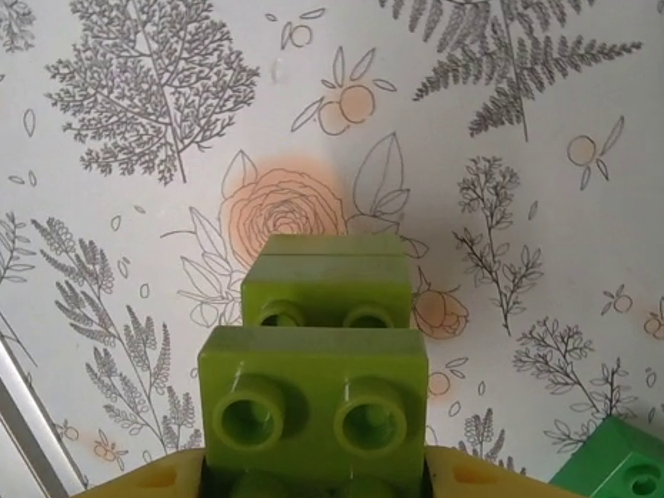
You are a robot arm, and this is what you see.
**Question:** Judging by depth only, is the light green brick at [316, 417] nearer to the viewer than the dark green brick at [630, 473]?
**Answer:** yep

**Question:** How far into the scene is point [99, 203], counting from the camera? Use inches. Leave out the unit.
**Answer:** 7.0

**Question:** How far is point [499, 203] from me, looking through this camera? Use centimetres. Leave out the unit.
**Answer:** 17.2

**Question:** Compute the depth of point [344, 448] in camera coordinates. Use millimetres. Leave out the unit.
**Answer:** 78

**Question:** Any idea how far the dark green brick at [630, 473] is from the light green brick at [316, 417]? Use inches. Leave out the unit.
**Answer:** 5.7

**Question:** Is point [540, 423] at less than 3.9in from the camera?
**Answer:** nope

